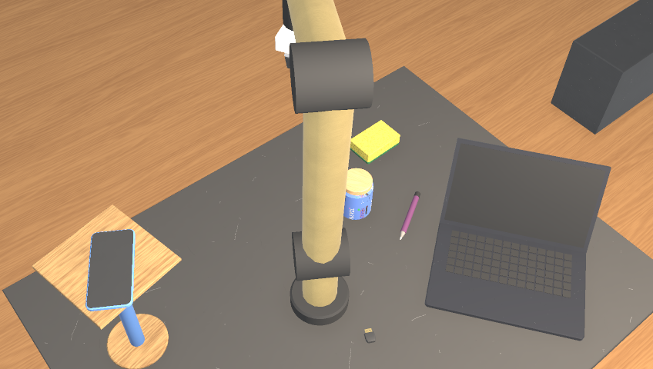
Operator: What depth does the camera see the sponge at (374,141) at in m? Just the number.
Robot: 1.74
Operator: I want to know how far the marker at (410,214) is from the camera. (in m) Just the number.
Robot: 1.63
Operator: farther from camera: the jar at (358,194) or the phone at (111,270)?
Robot: jar
Operator: Has the point at (365,188) got more than 0.8 metres of space between it and the camera? True or false?
Robot: True.
Operator: Identify the one closer to the camera: the point at (250,280) or the point at (249,91).
Robot: point at (250,280)
Operator: checking depth order, the point at (191,263) or the point at (614,138) nearer the camera?
Robot: point at (191,263)
Operator: What's the distance from my viewpoint to the point at (543,245) in m? Just the number.
Robot: 1.59
Operator: how far between the jar at (358,194) and the phone at (111,270)
(in m) Just the number.
Robot: 0.58
